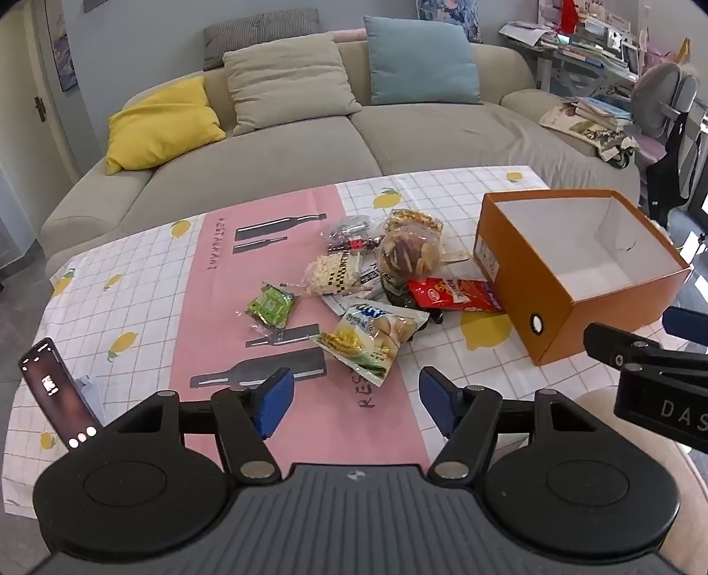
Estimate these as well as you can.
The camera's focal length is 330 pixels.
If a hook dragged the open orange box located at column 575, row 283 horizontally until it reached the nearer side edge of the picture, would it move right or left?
right
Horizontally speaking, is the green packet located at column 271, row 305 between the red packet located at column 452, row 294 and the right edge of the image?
no
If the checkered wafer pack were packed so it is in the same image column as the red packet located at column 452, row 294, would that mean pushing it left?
no
